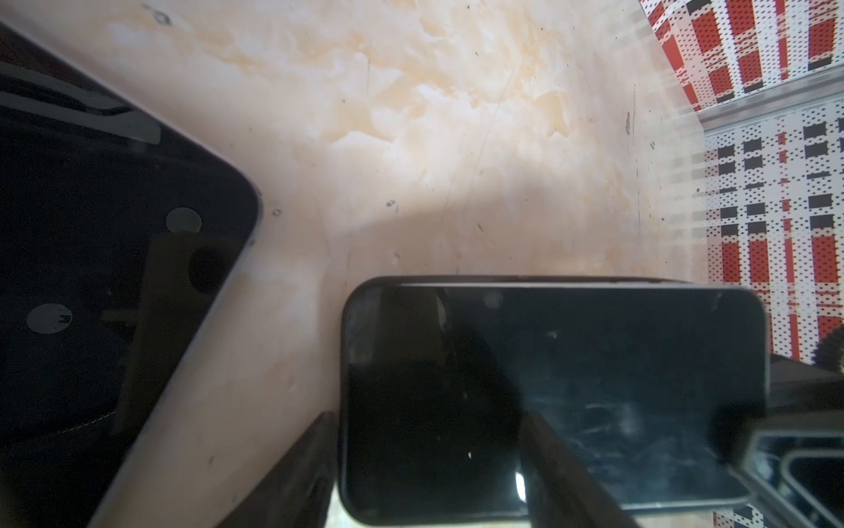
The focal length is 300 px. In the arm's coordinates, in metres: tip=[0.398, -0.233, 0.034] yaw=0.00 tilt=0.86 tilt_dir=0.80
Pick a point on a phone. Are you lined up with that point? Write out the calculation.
Phone: pixel (634, 360)
Spot straight below the gripper: (425, 433)
Offset right in the picture ≈ 0.057 m
Offset up in the picture ≈ 0.020 m
Picture right, in the arm's axes = (cos(yaw), sin(yaw)) = (cos(0.00), sin(0.00)) = (1.000, 0.000)
Picture up, in the arm's axes = (-sin(yaw), cos(yaw)) = (0.000, 1.000)
Move = offset right × picture right + offset up × picture up = 0.057 × (1.000, 0.000) + 0.020 × (0.000, 1.000) = (0.057, 0.020) m
New position = tip + move = (0.398, -0.233) + (0.057, 0.020) = (0.455, -0.213) m
Distance to move = √(0.057² + 0.020²) = 0.060 m
Lined up (within 0.02 m)? 0.060 ≥ 0.02, so no
